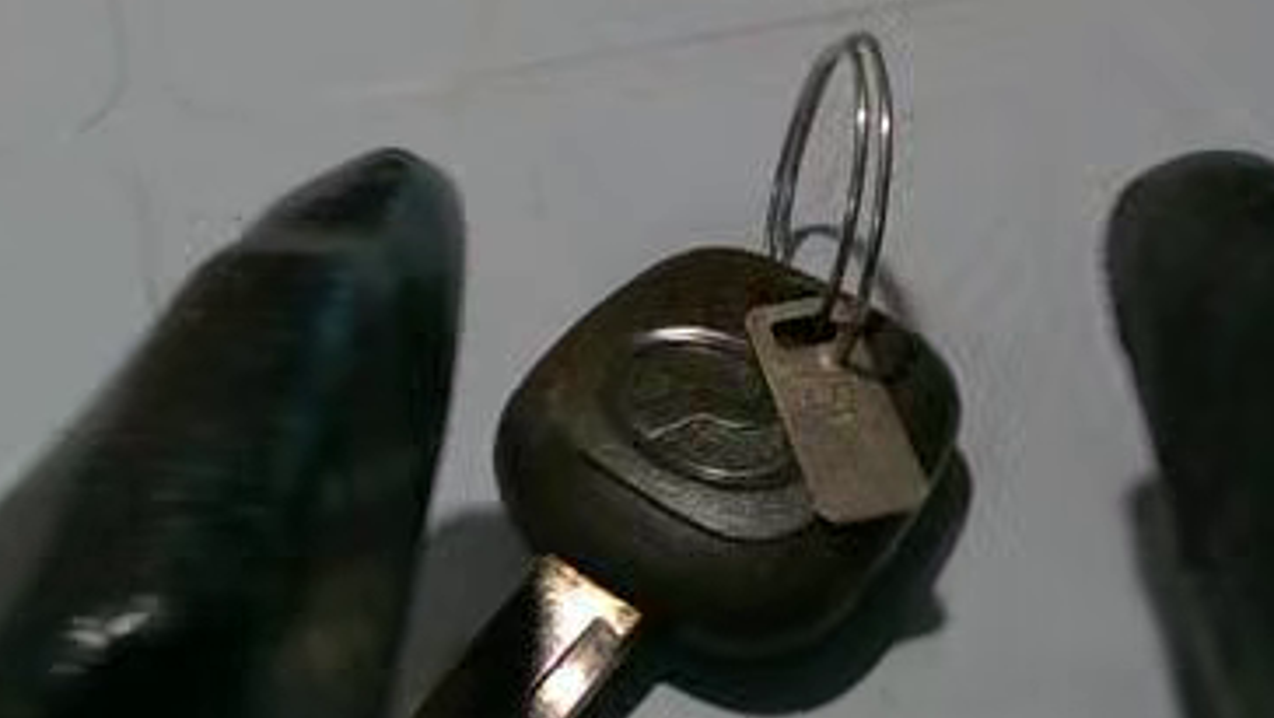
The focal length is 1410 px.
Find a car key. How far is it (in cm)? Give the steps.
Pixel: (708, 495)
Edge pixels: (504, 409), (773, 659)
Apparent size = √((773 - 504)² + (659 - 409)²) = 367 px
Real size ≈ 2.9 cm
Distance from the camera = focal length · real size / apparent size = 1410 · 2.9 / 367 = 11.1 cm
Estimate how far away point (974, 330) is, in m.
0.13
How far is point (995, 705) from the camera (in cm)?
10.2
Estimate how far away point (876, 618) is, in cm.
10.9
